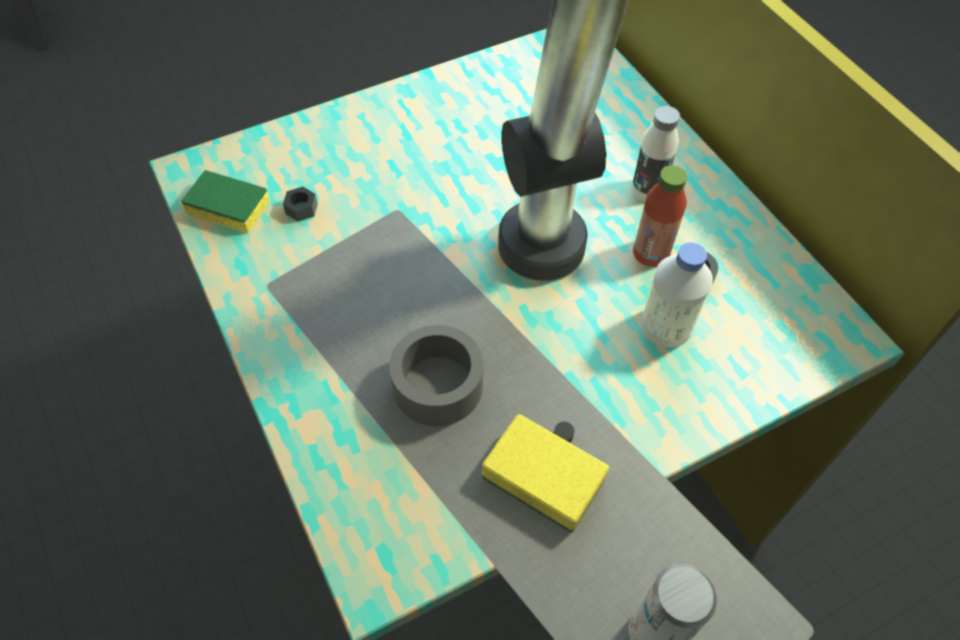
If I'm looking through this camera, how far away is the nut seen at <298, 198> (millimeters)?
The distance between the camera and the nut seen at <298, 198> comes out to 1091 mm.
How far away does the bottle seen at <655, 151> sit from the point where this was shot (millimeters)?
In this image, the depth of the bottle seen at <655, 151> is roughly 1030 mm.
If you measured from the camera, would point <602, 369> or point <5, 410> be closer?
From the camera's viewpoint, the closer of point <602, 369> and point <5, 410> is point <602, 369>.
Check if point <717, 113> is closer to camera than point <678, 297>.
no
Nearer to camera: point <520, 269>, or point <171, 246>?
Comparing point <520, 269> with point <171, 246>, the nearer to the camera is point <520, 269>.
Distance of point <603, 116> from camera < 680 mm?
no
Report the point-to-point distance between the bottle seen at <655, 151> and the nut seen at <298, 198>. Use millimeters.
Taking depth into account, the bottle seen at <655, 151> and the nut seen at <298, 198> are 462 mm apart.
dist point <171, 246> to point <603, 116> (millimeters)?
A straight line from point <171, 246> to point <603, 116> would be 1164 mm long.
